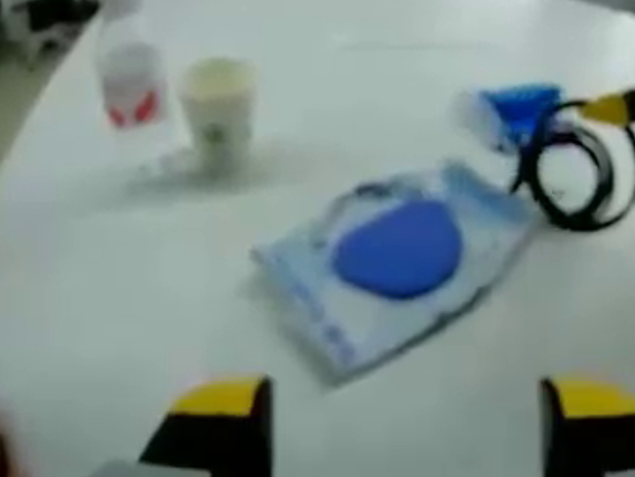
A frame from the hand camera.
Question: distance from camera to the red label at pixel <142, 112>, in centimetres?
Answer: 27.5 centimetres.

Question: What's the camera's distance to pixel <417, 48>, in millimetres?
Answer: 529 millimetres.

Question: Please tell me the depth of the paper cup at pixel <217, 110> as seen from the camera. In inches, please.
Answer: 11.3 inches.

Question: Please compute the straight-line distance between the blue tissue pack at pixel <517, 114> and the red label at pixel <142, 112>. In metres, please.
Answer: 0.374 metres.

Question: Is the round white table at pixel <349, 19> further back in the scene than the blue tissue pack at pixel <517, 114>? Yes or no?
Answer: Yes.

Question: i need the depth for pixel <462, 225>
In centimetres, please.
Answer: 30.4 centimetres.

